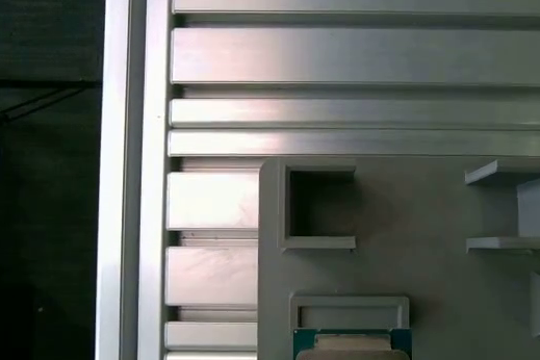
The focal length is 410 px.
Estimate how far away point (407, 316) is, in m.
0.199
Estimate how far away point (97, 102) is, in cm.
108.3
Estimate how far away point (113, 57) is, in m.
0.223
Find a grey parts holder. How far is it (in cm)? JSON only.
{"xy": [529, 204], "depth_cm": 20.3}
